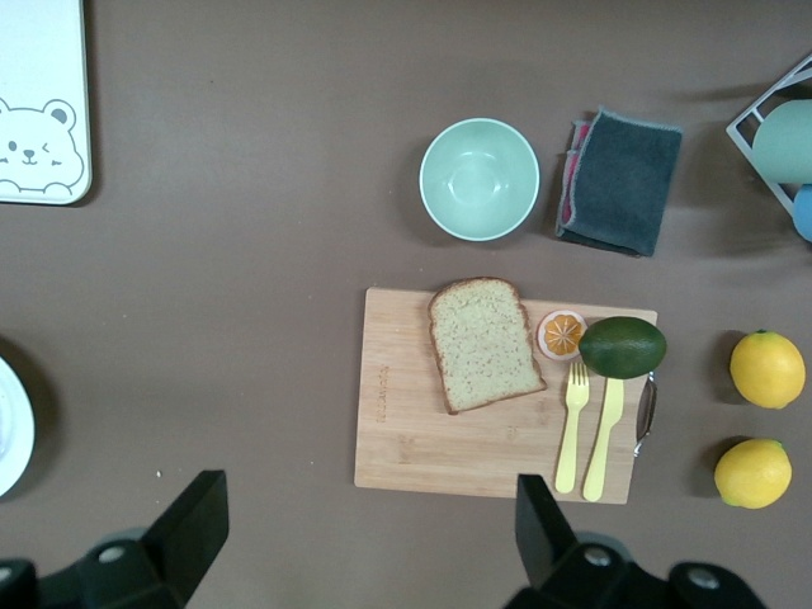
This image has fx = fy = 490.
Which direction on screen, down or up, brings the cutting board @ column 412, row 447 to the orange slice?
up
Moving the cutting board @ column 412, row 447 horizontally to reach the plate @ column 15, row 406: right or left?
left
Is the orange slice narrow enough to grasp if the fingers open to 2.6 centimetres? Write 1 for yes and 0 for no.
0
